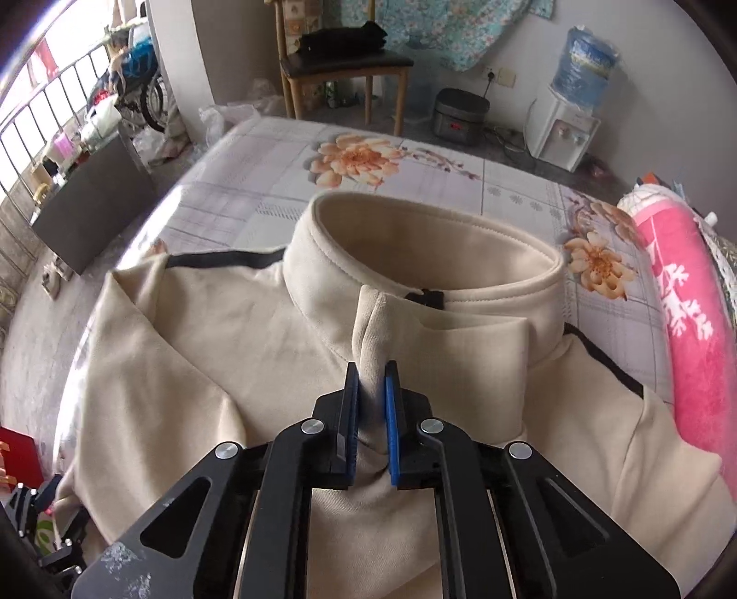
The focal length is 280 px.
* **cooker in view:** yes
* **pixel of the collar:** (429, 249)
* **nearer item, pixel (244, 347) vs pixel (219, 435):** pixel (219, 435)
